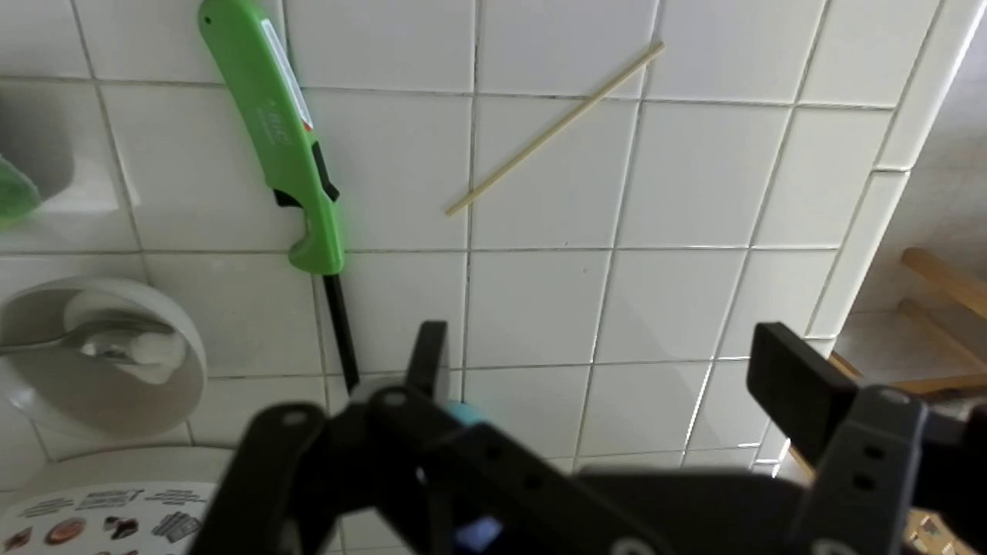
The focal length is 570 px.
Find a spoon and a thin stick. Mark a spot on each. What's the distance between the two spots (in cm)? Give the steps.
Spoon: pixel (101, 340), depth ~ 38.1 cm
Thin stick: pixel (656, 48), depth ~ 36.4 cm
Offset across the image ~ 41.5 cm
Depth offset = 38.1 - 36.4 = 1.7 cm
Distance = sqrt(offset across the image**2 + depth offset**2) = sqrt(41.5**2 + 1.7**2) = 41.5 cm
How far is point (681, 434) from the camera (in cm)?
55.1
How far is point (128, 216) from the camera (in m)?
0.374
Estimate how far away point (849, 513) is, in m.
0.076
